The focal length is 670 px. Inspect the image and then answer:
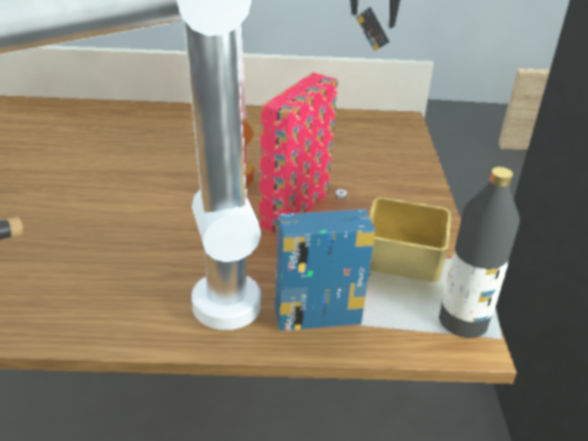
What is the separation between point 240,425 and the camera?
6.706ft

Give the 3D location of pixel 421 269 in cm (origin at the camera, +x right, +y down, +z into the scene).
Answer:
(24.2, 9.2, 127.2)

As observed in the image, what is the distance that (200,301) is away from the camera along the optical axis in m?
1.16

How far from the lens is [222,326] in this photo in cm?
114.7

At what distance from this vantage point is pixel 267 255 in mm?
1328

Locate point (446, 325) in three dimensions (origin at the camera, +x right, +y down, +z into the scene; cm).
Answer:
(26.7, 18.4, 117.7)

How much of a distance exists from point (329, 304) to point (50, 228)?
61.8 cm

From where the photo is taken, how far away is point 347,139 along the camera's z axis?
173.5 centimetres

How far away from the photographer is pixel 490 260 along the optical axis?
1.06m

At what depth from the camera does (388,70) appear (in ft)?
5.95

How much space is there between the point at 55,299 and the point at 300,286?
0.45 m

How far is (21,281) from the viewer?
48.50 inches

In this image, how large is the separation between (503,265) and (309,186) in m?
0.47

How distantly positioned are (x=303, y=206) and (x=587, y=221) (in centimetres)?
69.9

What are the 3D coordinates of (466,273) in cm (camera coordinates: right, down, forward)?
(28.2, 8.6, 109.4)

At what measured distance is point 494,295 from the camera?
111.9 cm
